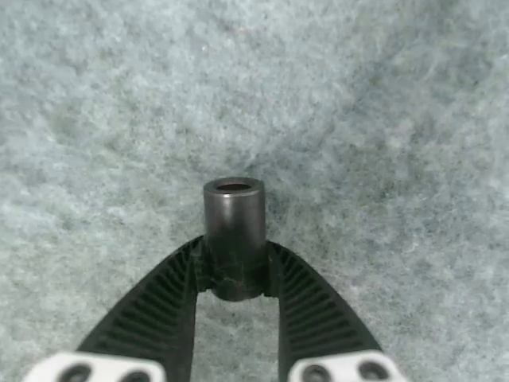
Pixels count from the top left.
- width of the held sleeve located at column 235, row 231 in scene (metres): 0.019
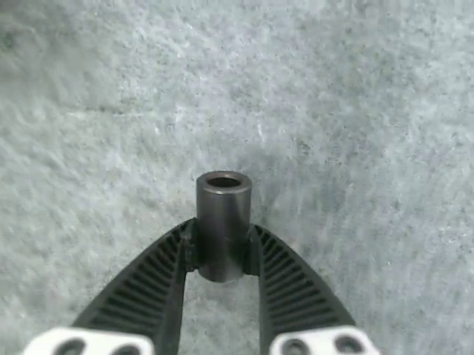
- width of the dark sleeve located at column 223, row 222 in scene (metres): 0.019
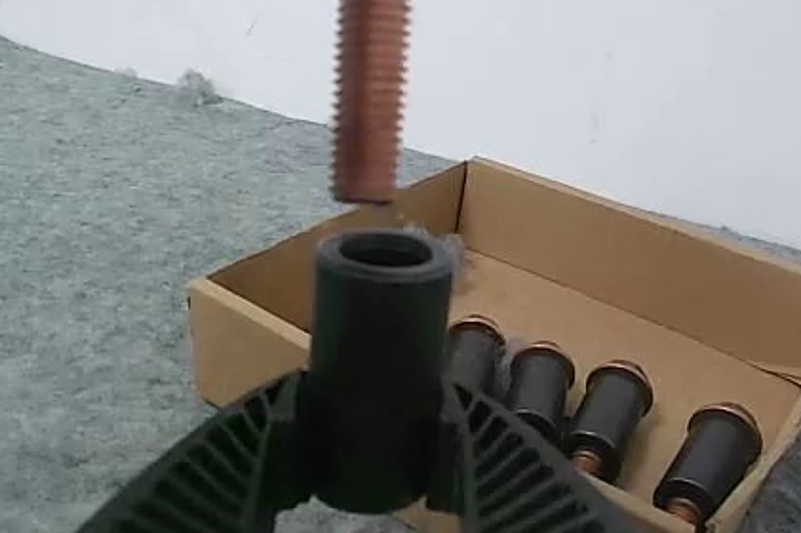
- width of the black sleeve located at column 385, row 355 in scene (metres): 0.018
